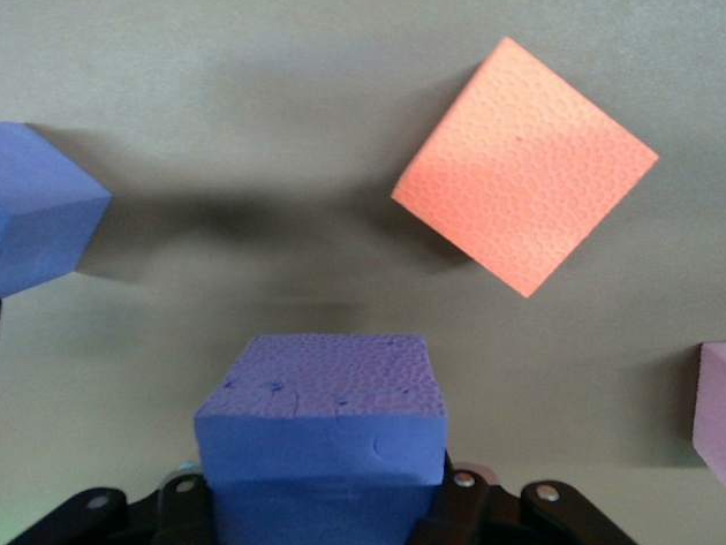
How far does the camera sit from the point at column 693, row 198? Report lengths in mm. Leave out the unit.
187
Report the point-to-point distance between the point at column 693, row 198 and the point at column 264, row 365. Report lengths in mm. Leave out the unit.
188
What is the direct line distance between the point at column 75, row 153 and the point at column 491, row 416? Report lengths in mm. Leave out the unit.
257
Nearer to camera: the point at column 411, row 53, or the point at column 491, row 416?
point at column 411, row 53
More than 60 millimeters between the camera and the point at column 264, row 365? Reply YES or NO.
YES
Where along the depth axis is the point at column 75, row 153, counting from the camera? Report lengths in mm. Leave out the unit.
229
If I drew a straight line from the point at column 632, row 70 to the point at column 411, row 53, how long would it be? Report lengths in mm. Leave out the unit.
89
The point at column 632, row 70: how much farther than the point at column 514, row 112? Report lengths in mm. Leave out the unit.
43
